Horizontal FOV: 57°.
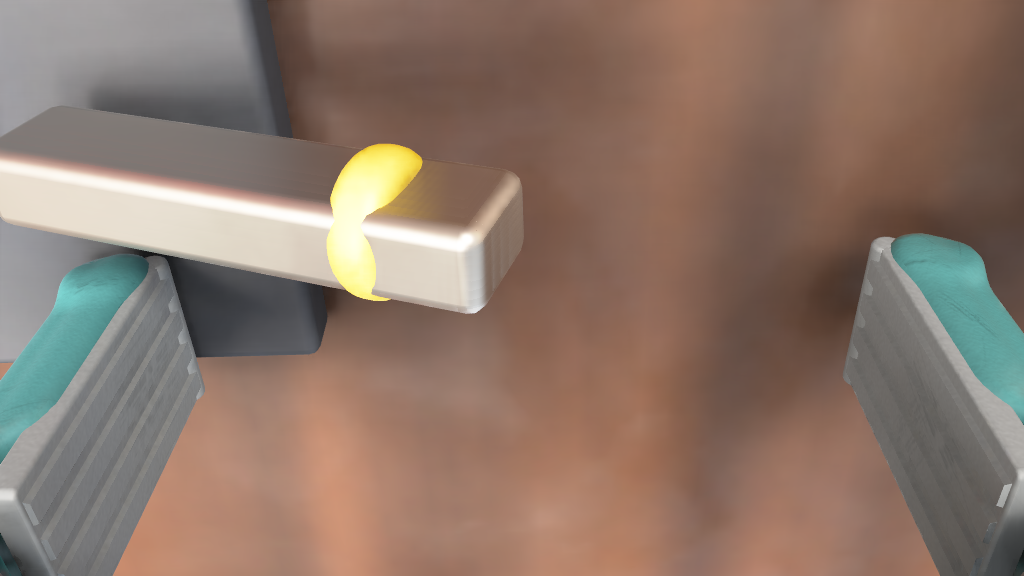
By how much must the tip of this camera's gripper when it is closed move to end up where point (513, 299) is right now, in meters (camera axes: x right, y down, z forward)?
(0.000, -0.002, 0.011)

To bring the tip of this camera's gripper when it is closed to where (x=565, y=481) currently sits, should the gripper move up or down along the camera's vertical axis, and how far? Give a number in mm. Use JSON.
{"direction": "down", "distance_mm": 32}

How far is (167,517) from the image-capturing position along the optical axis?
178 millimetres

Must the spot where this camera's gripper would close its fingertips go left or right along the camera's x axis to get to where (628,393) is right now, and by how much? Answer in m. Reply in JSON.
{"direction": "right", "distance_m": 0.019}

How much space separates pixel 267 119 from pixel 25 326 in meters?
0.052

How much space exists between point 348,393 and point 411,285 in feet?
0.240

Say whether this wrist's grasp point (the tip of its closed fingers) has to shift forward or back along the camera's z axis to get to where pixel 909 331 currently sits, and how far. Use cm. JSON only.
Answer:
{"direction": "back", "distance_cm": 2.1}

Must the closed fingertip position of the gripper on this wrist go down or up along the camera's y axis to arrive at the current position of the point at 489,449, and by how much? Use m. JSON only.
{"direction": "down", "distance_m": 0.025}

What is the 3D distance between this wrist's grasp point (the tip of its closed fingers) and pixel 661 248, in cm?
2.4

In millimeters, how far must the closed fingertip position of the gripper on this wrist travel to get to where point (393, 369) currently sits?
30

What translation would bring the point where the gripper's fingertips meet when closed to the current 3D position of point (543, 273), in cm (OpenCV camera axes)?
(0.4, -0.6, 0.8)

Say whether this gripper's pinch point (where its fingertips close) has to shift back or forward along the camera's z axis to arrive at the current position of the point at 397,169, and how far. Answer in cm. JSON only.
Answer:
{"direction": "back", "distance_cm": 4.5}

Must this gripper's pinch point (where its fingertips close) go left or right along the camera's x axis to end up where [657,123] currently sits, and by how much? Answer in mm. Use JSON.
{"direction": "right", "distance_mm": 19}

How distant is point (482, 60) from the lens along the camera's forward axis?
124 millimetres

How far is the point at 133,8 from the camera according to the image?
0.110 m

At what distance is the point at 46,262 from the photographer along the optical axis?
5.17 inches

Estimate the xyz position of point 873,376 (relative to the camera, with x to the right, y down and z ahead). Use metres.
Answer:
(0.049, 0.012, 0.127)

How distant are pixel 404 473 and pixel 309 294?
48 mm

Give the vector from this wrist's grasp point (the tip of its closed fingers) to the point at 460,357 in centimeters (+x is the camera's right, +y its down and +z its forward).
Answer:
(-0.9, 0.8, 1.8)

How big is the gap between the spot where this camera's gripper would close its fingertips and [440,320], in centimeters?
1.8
